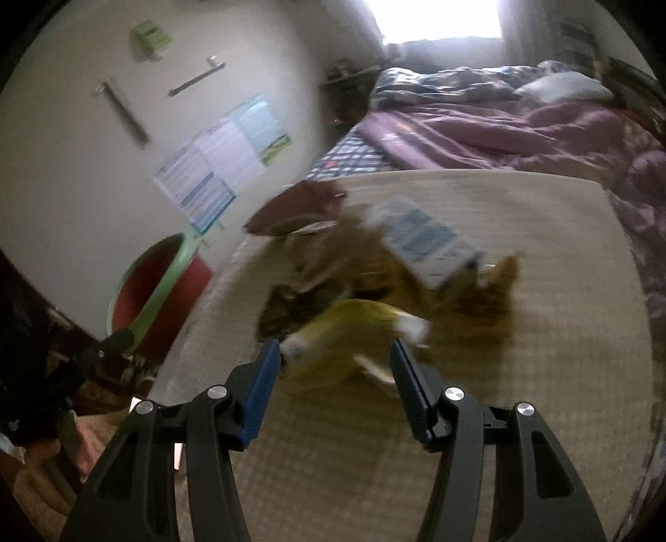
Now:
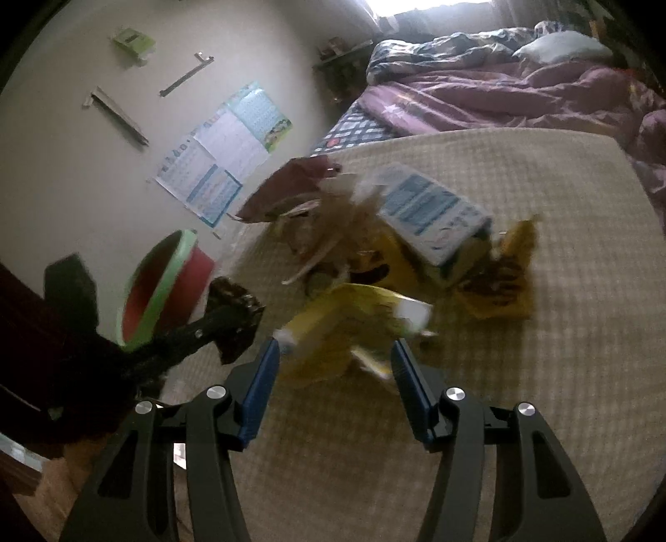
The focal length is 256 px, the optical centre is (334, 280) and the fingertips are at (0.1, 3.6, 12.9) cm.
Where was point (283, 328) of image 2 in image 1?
[295, 333]
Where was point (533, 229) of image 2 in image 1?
[516, 264]
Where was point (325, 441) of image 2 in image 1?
[321, 443]
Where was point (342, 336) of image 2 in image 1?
[344, 346]
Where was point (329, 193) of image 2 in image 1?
[341, 218]
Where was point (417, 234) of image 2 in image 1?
[416, 261]
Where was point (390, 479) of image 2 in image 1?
[384, 478]
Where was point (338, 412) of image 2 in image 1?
[335, 416]
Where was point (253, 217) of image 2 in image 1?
[261, 230]
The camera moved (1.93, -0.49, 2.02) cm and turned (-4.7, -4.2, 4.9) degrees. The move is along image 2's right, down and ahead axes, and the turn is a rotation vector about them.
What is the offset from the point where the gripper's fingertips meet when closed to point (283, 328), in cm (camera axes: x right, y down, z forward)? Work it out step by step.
Match in image 1: (295, 333)
Lens distortion: small
Corrected for the turn = (295, 333) rotated by (4.7, 4.2, -4.9) degrees = (318, 313)
Parallax in x = 318 - 283 = 35 px
Pixels from centre = 318 - 334 = -16 px
Depth = (focal length * move right - pixels from centre * move ahead) / parallax = (256 * 1.93 - (-16) * 2.02) / 35 = (494.08 - (-32.32)) / 35 = 526.4 / 35 = 15.0 cm
Right of the camera = (x - centre x) * depth / focal length = (283 - 334) * 15.0 / 256 = -3.0 cm
Down from the camera = (y - centre y) * depth / focal length = (328 - 280) * 15.0 / 256 = 2.8 cm
Offset = (right, down, depth) - fingertips = (-3.0, 2.8, 15.0) - (0.1, 3.6, 12.9) = (-3.1, -0.8, 2.1) cm
Would closing now pinch that exact spot? no
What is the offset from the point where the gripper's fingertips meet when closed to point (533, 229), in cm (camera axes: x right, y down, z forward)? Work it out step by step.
Match in image 1: (516, 264)
Lens distortion: too large to triangulate
Estimated depth ≈ 11.2 cm
Right of the camera ≈ 11.4 cm
Down from the camera ≈ -2.9 cm
Offset = (right, down, depth) - fingertips = (11.4, -2.9, 11.2) - (0.1, 3.6, 12.9) = (11.3, -6.5, -1.7) cm
Would closing now pinch that exact spot? no
